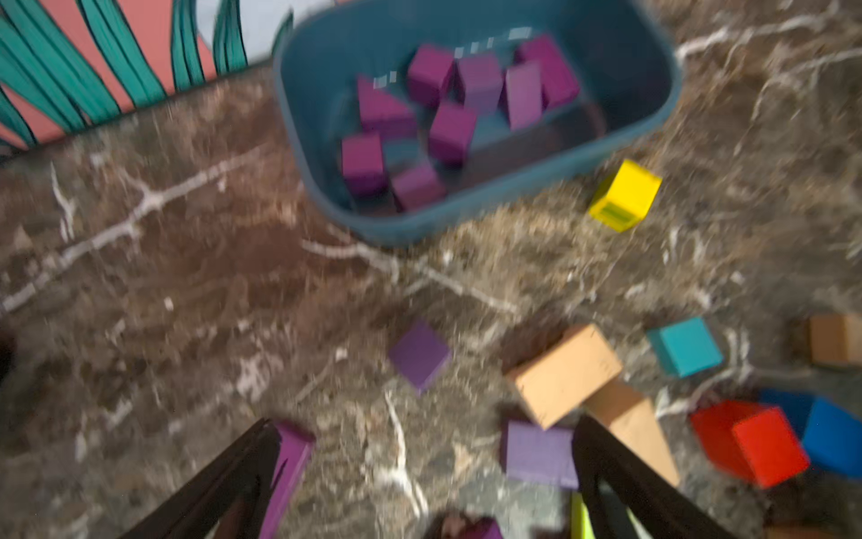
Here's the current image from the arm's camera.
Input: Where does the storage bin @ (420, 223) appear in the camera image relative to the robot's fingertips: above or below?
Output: above
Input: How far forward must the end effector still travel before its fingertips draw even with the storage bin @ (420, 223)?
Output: 9.6 centimeters
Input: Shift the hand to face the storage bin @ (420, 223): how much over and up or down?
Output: 0.2 centimeters to the left, then 3.0 centimeters up
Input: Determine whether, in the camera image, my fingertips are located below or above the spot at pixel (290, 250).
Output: below
